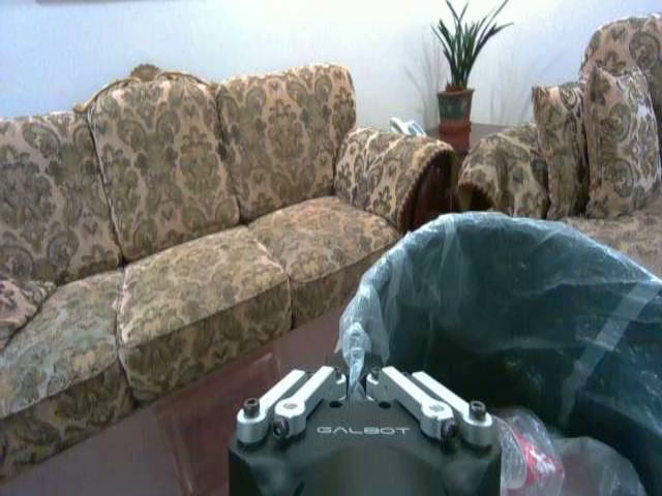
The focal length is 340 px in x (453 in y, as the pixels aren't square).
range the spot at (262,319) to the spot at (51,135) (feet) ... 3
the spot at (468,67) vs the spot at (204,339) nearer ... spot at (204,339)
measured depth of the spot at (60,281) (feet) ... 5
